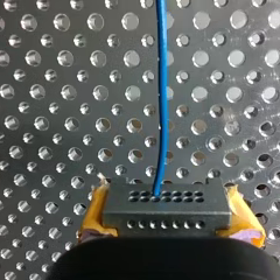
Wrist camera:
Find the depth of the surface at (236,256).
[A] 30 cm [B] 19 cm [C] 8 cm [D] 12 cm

C

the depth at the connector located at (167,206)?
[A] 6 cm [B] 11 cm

B

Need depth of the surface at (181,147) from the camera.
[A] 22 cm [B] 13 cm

A

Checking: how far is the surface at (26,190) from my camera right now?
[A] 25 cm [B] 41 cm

A

